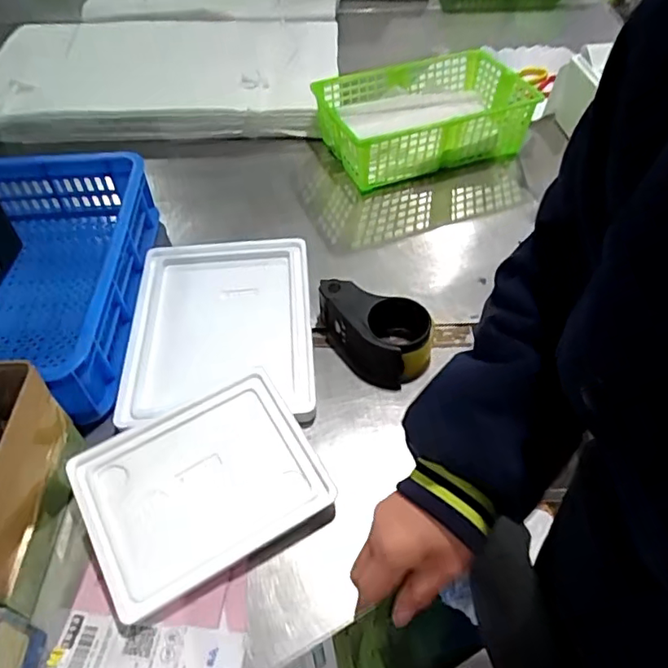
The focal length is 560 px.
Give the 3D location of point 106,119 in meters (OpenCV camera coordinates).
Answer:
(-0.383, -0.361, 0.950)

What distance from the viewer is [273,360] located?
2.274 feet

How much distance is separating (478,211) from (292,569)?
24.06 inches

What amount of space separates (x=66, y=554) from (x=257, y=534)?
0.199m

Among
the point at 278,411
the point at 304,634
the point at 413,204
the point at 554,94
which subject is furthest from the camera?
the point at 554,94

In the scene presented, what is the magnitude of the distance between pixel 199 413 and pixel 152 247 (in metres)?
0.299

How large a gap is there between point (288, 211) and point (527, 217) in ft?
1.281

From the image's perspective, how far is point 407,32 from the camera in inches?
50.11

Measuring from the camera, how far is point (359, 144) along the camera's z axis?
0.846 meters

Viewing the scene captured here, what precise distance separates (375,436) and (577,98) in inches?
29.31

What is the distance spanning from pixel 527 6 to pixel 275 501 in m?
1.336

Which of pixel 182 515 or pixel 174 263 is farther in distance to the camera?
pixel 174 263

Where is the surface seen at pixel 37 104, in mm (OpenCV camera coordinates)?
(-528, -408, 1005)

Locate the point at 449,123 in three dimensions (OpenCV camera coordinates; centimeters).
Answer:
(17.8, -32.6, 87.4)

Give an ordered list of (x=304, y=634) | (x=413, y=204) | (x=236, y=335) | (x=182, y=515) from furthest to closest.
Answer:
(x=413, y=204)
(x=236, y=335)
(x=182, y=515)
(x=304, y=634)

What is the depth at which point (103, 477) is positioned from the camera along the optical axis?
57.8 cm

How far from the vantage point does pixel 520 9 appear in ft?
4.422

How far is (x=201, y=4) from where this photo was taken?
1.200m

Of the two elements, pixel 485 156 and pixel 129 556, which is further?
pixel 485 156

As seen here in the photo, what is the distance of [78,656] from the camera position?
496 millimetres

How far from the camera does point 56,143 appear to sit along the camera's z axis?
38.53 inches

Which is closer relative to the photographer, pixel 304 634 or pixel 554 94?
pixel 304 634

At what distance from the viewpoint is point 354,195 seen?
0.924 meters
